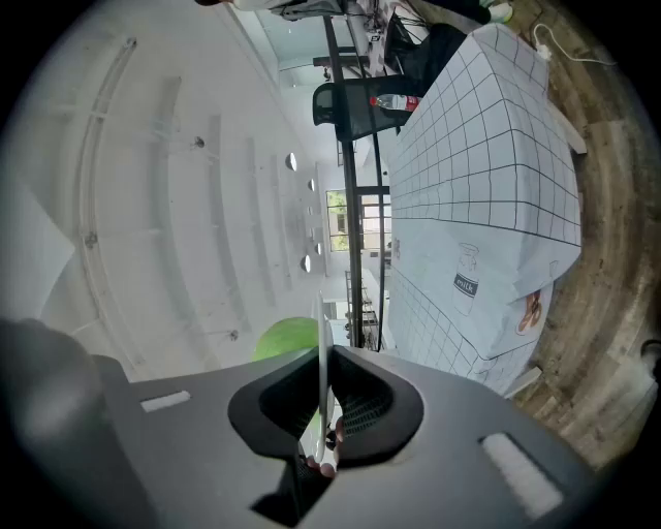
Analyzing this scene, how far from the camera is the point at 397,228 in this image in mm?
796

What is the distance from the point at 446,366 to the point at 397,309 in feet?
1.666

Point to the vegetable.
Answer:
(281, 338)

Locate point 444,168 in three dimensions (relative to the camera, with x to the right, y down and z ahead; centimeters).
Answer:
(31.6, -27.8, 34.0)

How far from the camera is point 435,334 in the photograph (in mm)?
456

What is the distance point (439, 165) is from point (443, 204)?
0.118 m

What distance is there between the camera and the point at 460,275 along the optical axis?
0.340 m

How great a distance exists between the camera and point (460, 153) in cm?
26.6

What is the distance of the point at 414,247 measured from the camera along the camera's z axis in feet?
1.996

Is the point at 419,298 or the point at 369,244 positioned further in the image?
the point at 369,244

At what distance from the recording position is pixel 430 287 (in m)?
0.499

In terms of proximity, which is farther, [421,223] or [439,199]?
[421,223]

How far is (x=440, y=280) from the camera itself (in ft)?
1.424

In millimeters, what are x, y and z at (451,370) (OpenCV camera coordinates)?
(350, 301, 341)

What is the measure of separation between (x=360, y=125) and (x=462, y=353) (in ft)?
3.513

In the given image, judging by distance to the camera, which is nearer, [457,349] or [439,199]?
[457,349]

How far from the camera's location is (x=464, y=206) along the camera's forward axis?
29.8cm
